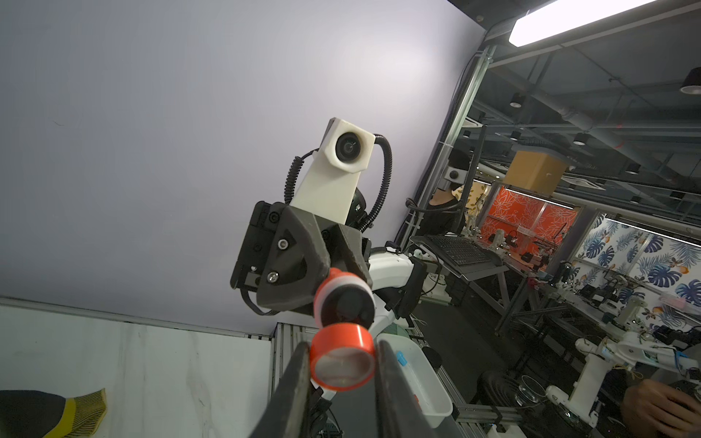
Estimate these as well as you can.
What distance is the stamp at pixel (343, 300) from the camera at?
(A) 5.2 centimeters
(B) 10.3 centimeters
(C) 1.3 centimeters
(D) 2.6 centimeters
(B)
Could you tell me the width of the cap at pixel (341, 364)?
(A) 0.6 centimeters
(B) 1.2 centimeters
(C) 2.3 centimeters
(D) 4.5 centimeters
(C)
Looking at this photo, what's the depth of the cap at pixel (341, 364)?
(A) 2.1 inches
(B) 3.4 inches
(B)
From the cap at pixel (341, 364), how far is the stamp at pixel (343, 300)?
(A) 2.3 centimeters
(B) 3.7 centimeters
(A)
